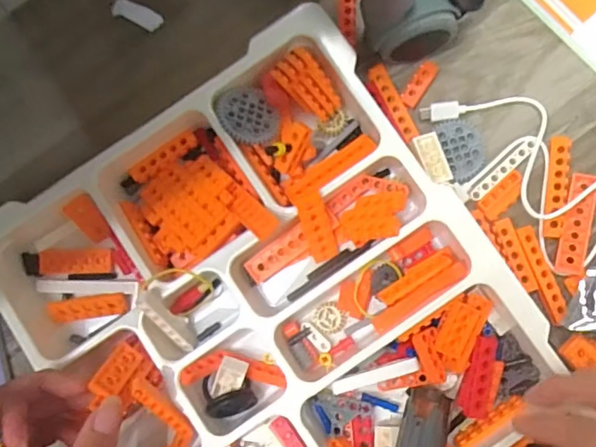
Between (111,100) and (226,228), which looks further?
(111,100)

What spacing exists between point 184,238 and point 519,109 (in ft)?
0.751

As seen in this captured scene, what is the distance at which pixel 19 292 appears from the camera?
343 mm

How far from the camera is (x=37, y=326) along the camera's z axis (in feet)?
1.147

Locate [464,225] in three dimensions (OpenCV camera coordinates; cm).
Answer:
(9.8, 0.1, 30.6)

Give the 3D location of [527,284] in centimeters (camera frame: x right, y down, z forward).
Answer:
(14.4, 3.8, 32.3)

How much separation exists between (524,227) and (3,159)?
1.175ft

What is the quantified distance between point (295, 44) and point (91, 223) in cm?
17.5

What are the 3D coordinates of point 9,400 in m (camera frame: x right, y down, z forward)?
(-0.138, 0.085, 0.261)

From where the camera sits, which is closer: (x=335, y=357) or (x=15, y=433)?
(x=15, y=433)

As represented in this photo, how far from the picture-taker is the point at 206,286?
33.2cm

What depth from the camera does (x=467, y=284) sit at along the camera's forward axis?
0.304 m

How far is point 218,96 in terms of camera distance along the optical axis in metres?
0.332

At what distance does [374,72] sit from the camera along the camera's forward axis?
34.7cm

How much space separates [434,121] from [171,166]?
174 millimetres

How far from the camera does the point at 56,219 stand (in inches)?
13.79

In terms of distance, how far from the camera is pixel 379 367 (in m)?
0.319

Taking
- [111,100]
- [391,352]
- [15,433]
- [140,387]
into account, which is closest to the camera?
[15,433]

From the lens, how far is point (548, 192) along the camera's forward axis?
1.080 feet

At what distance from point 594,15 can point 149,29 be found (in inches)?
11.81

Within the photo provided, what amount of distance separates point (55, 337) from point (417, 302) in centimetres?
24.0

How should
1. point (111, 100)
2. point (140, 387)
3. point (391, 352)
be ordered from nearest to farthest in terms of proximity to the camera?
point (140, 387)
point (391, 352)
point (111, 100)
